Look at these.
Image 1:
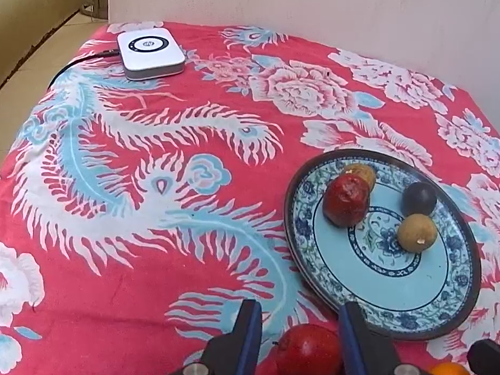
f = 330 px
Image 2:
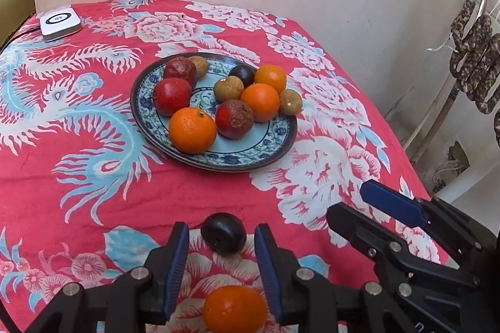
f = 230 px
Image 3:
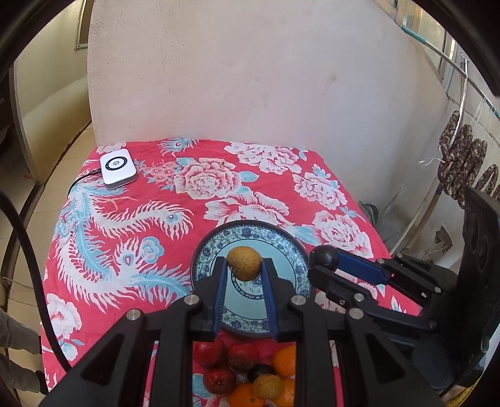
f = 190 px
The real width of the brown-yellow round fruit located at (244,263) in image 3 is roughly 0.8 in.
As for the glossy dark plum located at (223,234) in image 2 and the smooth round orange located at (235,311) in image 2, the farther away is the glossy dark plum.
